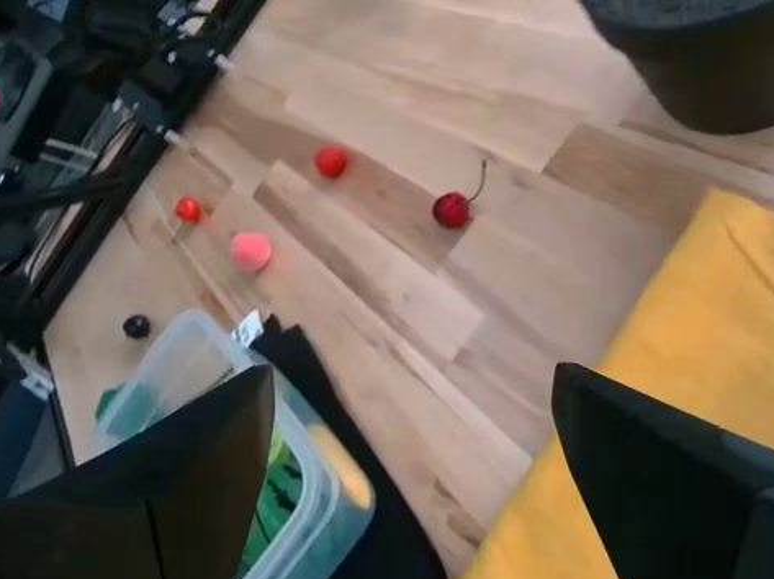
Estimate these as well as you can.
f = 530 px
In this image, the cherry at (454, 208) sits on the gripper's right.
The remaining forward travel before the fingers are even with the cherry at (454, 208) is 23.7 cm.
